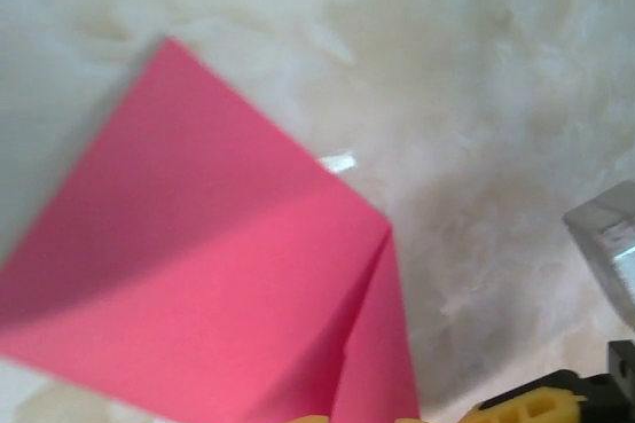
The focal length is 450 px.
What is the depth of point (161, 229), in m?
0.13
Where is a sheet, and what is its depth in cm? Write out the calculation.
Position in the image: (218, 282)
Opposite edges: (59, 188), (406, 329)
Span in the image = √((406 - 59)² + (329 - 188)²) = 375 px
Real span ≈ 12.9 cm
Distance = focal length · real span / span in the image = 450 · 12.9 / 375 = 15.5 cm
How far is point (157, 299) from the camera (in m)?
0.14
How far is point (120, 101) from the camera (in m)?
0.12
